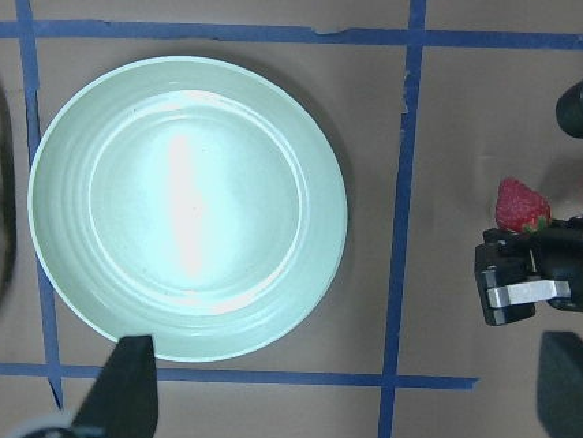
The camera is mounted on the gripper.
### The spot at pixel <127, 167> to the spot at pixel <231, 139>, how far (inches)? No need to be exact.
Close to 3 inches.

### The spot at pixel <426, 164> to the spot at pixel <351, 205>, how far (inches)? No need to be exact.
Close to 2 inches.

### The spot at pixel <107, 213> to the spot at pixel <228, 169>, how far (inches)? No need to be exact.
Close to 3 inches.

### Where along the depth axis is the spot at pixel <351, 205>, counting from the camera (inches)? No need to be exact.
Roughly 16 inches from the viewpoint.

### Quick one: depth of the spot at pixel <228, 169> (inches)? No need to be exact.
Looks like 16 inches.

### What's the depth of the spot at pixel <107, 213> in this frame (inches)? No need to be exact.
Maybe 16 inches.

